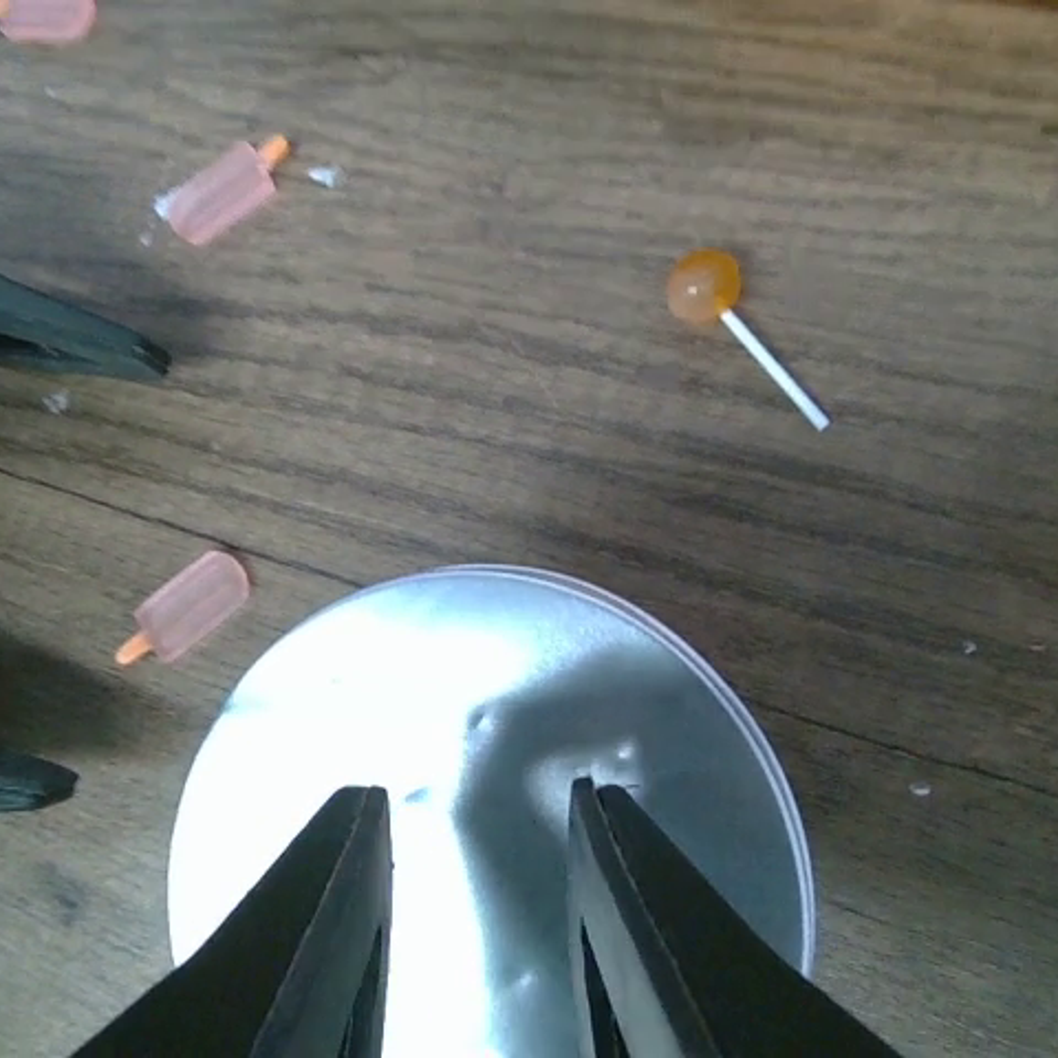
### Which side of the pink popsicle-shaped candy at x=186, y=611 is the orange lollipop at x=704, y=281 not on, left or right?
left

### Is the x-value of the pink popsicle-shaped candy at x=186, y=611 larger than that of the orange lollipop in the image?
no

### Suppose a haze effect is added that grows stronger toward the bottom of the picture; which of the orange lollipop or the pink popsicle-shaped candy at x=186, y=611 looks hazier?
the pink popsicle-shaped candy

